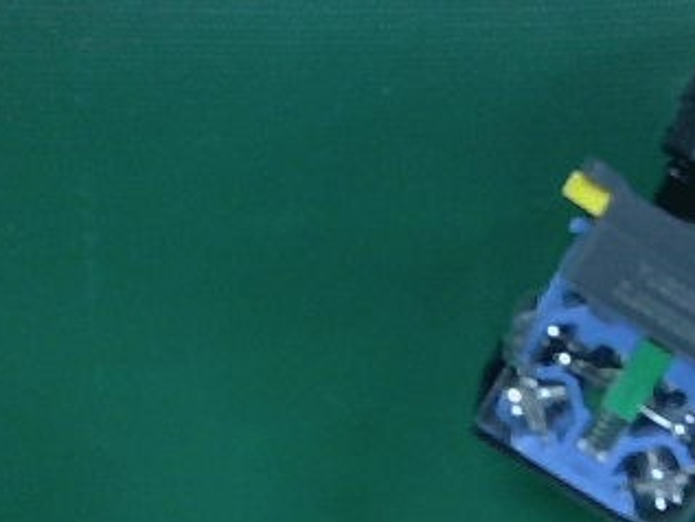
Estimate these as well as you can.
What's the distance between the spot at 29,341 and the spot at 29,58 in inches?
about 1.7 inches
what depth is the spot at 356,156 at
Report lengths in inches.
about 6.3 inches
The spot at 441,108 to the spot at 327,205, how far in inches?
about 0.9 inches
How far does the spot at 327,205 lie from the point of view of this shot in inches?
about 6.3 inches
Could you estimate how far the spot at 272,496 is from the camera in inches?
about 6.4 inches
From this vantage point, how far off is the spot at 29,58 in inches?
about 6.4 inches
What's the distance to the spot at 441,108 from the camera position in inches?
about 6.2 inches
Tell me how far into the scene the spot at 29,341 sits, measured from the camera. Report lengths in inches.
about 6.5 inches
